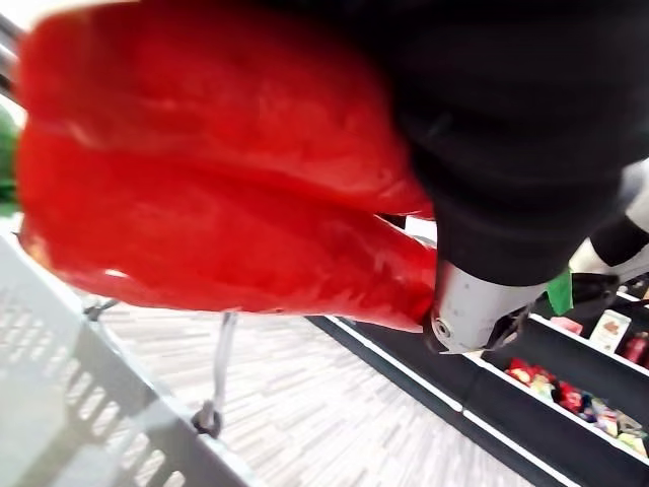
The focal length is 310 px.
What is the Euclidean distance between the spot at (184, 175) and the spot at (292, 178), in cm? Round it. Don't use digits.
two centimetres

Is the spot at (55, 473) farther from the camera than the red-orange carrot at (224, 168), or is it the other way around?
the spot at (55, 473)

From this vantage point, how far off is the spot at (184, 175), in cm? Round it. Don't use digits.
seven centimetres

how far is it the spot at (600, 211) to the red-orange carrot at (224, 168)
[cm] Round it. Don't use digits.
seven centimetres

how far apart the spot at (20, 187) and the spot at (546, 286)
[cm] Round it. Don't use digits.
twelve centimetres

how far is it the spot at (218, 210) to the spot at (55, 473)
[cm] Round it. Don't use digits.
twenty-three centimetres

